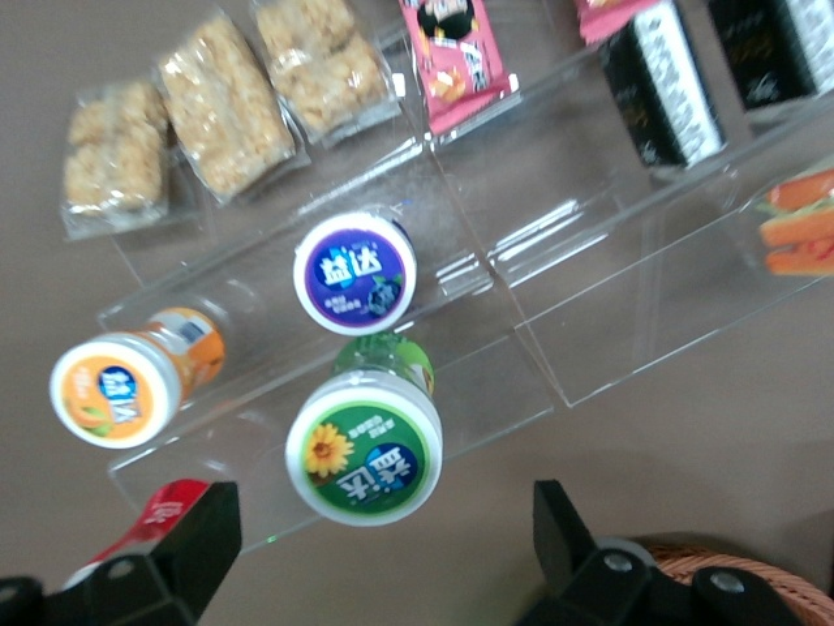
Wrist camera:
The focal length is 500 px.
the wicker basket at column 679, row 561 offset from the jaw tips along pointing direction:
22.2cm.
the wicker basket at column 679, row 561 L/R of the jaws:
Right.
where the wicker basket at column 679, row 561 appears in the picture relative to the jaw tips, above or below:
Below.
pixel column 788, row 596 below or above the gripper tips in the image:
Below.
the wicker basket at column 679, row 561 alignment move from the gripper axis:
21.3cm to the right, 17.3cm down.
